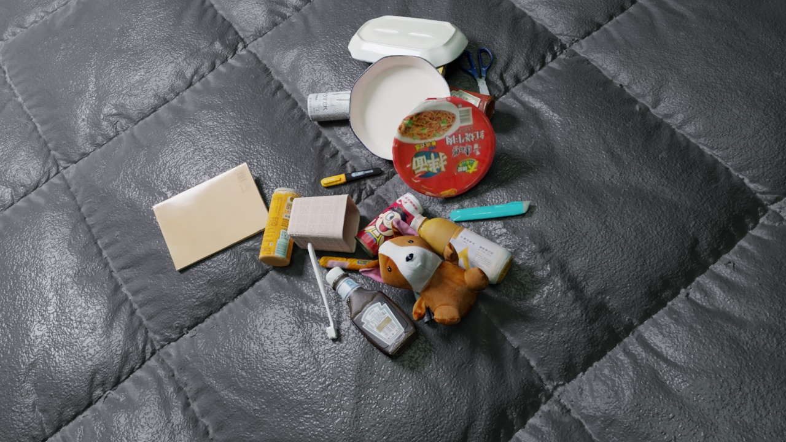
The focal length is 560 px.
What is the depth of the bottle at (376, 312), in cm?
100.0
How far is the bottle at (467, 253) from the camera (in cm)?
100.8
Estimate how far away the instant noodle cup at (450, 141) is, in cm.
105.8
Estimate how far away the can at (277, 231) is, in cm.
108.5
